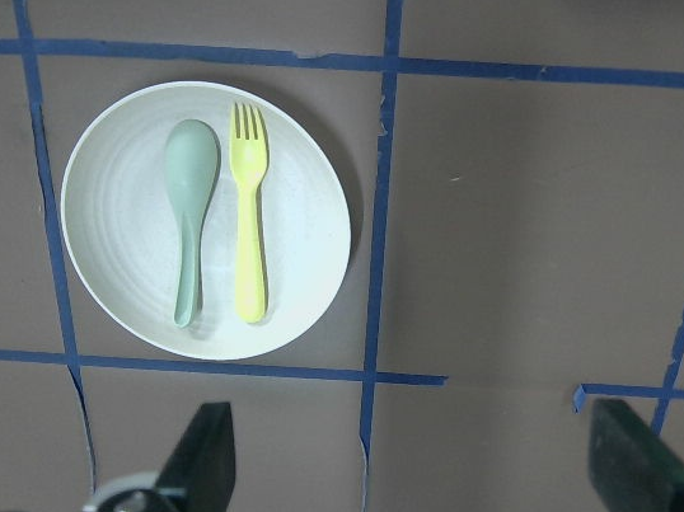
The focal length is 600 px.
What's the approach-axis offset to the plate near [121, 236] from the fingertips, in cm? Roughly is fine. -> 27 cm
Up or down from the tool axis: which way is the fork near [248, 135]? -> Up
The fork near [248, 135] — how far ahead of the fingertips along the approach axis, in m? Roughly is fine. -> 0.26 m
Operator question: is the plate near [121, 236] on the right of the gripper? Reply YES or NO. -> NO
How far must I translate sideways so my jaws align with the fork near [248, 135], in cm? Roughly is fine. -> Left by 10 cm
